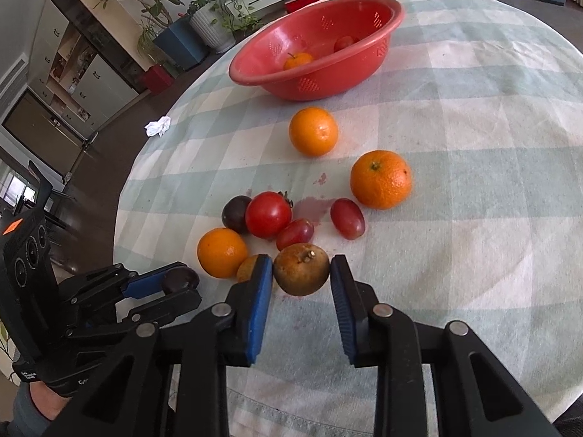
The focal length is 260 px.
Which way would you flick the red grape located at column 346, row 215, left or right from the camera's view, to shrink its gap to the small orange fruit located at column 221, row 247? Left.
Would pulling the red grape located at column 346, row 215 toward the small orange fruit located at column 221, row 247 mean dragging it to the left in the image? Yes.
